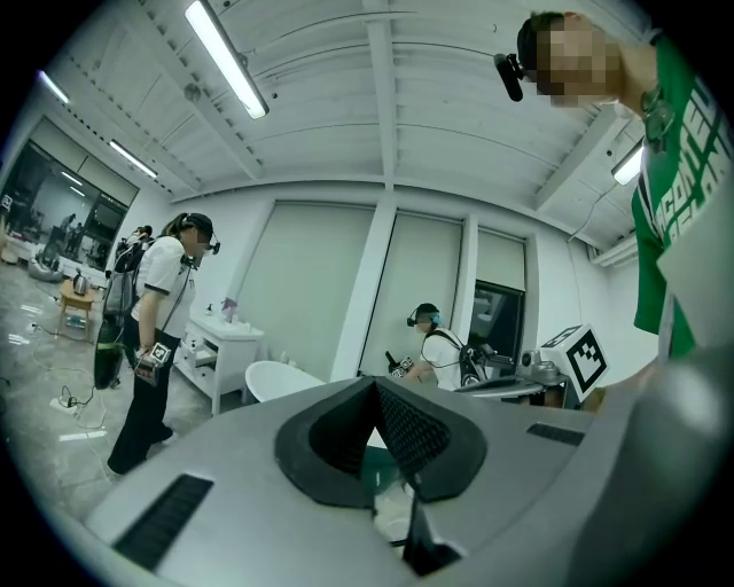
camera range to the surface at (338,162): 1768 millimeters
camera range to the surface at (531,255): 1570 millimeters
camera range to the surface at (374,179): 1719 millimeters
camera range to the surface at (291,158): 1780 millimeters
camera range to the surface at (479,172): 1420 millimeters
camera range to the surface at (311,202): 2148 millimeters
